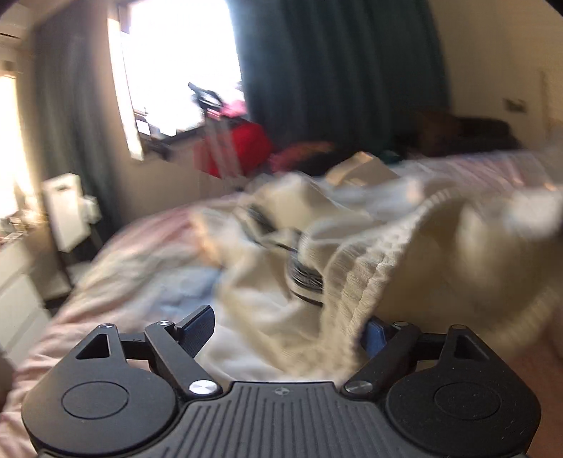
distance from the surface at (422,139) to the surface at (103,113) is roughly 227 centimetres
Looking through the camera, the surface at (331,35) is about 140 centimetres away.
Of the surface at (166,203) and the surface at (64,296), the one with the larger depth is the surface at (166,203).
The surface at (103,113) lies at roughly 147 centimetres from the camera.
Comparing the surface at (233,146) with the surface at (87,352), the object at greater depth is the surface at (233,146).
The depth of the surface at (422,139) is 161 centimetres.
Going straight from the surface at (64,296) to the surface at (331,35) covers 221 centimetres.
